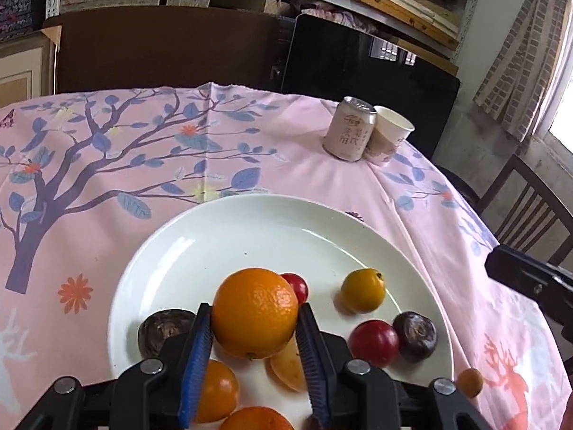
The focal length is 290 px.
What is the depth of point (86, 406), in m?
0.062
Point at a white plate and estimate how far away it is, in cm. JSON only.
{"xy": [180, 267], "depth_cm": 21.4}
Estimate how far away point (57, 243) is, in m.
0.219
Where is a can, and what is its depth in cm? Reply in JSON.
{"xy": [353, 119], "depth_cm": 37.8}
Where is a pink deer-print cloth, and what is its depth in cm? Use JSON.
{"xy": [17, 246], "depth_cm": 20.5}
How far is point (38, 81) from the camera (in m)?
0.703
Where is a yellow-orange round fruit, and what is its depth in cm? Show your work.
Pixel: (253, 314)
Opposite edges: (247, 358), (261, 268)
Apparent size = √((261 - 247)² + (358 - 268)²) = 91 px
True size ≈ 3.6 cm
Depth = focal length × true size / apparent size = 290 × 3.6 / 91 = 11.5 cm
